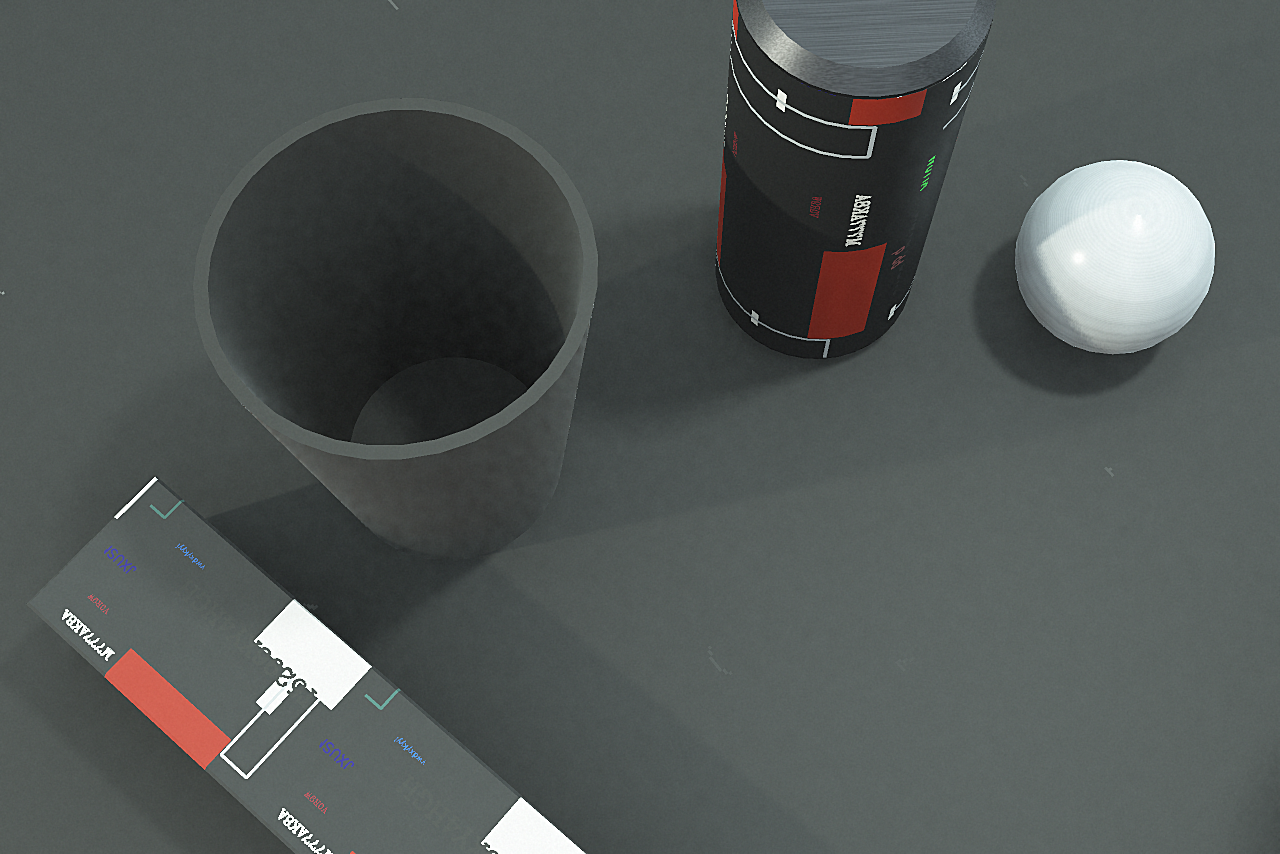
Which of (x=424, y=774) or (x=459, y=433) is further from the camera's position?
(x=424, y=774)

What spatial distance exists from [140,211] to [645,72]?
0.148 m

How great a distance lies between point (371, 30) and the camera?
50.2 cm

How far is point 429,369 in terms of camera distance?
18.01 inches

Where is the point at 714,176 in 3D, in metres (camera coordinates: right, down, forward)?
(0.021, -0.070, 0.483)

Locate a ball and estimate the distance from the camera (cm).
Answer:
(1115, 257), 42.1 cm

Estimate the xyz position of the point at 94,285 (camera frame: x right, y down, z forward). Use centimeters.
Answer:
(-14.9, -3.9, 47.2)

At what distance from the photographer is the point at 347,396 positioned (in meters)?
0.442

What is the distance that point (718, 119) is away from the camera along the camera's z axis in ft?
1.608

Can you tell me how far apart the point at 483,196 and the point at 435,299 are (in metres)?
0.050

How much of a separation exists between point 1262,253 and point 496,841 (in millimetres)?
262

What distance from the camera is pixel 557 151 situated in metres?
0.487

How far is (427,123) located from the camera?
373mm

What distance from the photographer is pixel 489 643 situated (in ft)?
1.422

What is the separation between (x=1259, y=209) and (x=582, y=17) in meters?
0.199

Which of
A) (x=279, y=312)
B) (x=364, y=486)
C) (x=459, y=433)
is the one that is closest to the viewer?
(x=459, y=433)

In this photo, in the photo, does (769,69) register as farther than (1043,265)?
No

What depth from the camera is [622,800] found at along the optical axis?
41.8cm
